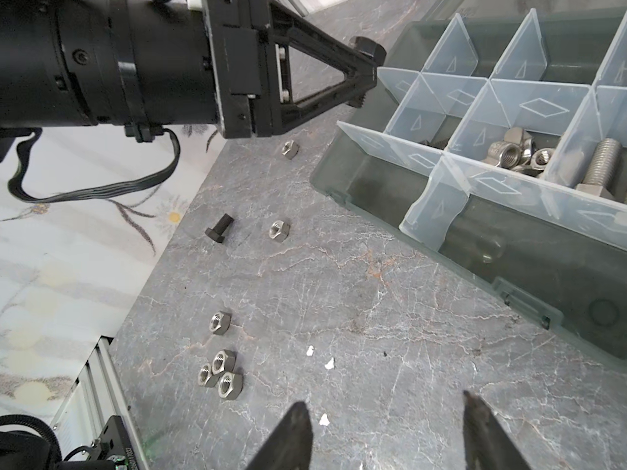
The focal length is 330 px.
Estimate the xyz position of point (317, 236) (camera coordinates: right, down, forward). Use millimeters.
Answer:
(8, 1, 388)

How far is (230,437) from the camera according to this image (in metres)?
0.359

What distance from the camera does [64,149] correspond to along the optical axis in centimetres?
63.4

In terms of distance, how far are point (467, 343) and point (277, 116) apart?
0.609 ft

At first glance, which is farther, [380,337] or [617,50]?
[380,337]

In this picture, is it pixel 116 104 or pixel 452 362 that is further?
pixel 452 362

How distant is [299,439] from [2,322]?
0.732 metres

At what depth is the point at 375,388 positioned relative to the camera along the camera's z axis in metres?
0.260

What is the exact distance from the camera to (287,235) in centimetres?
43.0

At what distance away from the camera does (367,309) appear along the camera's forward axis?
29.6 cm

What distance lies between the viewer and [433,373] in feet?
0.755

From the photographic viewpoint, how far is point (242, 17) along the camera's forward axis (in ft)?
0.529

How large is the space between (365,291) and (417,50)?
0.253 metres

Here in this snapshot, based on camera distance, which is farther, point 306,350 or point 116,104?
point 306,350

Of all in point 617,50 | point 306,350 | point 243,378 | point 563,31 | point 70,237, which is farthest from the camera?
point 70,237

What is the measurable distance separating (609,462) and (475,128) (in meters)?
0.207

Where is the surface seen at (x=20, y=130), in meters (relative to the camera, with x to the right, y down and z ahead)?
(-0.137, -0.048, 0.196)

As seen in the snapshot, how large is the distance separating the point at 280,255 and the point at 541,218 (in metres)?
0.294

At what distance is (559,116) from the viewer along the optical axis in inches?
7.96

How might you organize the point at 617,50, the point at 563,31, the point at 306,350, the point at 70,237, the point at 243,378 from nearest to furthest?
the point at 617,50 < the point at 563,31 < the point at 306,350 < the point at 243,378 < the point at 70,237

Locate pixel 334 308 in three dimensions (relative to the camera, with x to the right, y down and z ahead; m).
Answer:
(0.023, 0.066, 0.325)

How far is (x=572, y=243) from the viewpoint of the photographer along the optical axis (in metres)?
0.190

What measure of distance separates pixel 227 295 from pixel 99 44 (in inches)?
13.32
